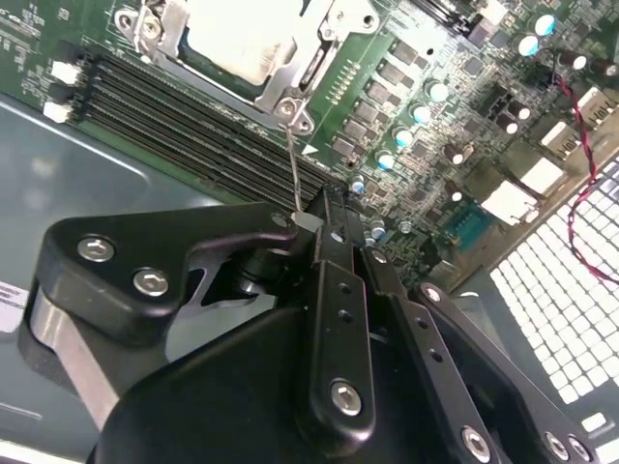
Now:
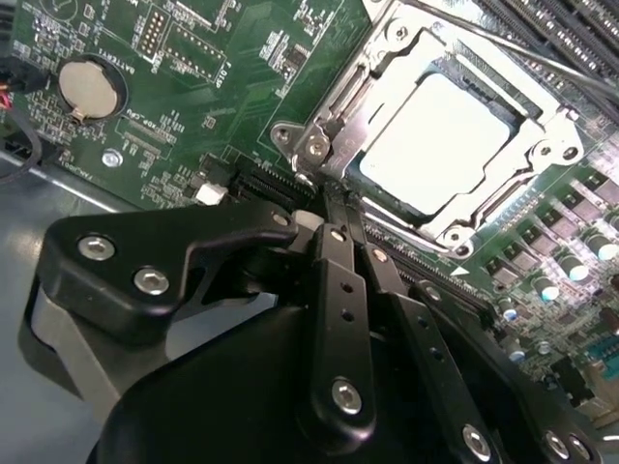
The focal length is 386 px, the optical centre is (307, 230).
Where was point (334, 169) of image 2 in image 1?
[168, 46]
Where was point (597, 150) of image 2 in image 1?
[391, 18]
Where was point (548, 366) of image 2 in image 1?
[417, 249]
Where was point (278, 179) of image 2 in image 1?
[130, 65]
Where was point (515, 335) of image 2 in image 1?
[378, 216]
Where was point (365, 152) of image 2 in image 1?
[188, 27]
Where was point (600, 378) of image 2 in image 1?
[456, 251]
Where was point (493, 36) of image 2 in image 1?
out of view
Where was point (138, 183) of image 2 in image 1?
[17, 77]
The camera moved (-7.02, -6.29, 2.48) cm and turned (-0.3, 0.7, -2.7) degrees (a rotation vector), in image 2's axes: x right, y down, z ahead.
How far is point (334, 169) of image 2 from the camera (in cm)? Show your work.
Same point in image 1: (168, 46)
Lens distortion: small
With the camera's turn undone = (168, 46) rotated by (0.3, -0.7, 2.7) degrees = (171, 36)
Shift in x = 171 - 334 = -163 px
Pixels from centre = 171 - 307 = -136 px
Depth = (focal length × move right - pixels from centre × move ahead) / shift = (386 × (-7.02) - (-136) × 2.48) / (-163) = (-2709.72 - (-337.28)) / (-163) = -2372.44 / (-163) = 14.6 cm
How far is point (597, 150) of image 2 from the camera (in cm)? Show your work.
Same point in image 1: (391, 18)
Lens distortion: small
With the camera's turn undone = (391, 18) rotated by (0.3, -0.7, 2.7) degrees = (396, 20)
Shift in x = 396 - 597 = -201 px
Pixels from centre = 396 - 307 = 89 px
Depth = (focal length × move right - pixels from centre × move ahead) / shift = (386 × (-7.02) - 89 × 2.48) / (-201) = (-2709.72 - 220.72) / (-201) = -2930.44 / (-201) = 14.6 cm
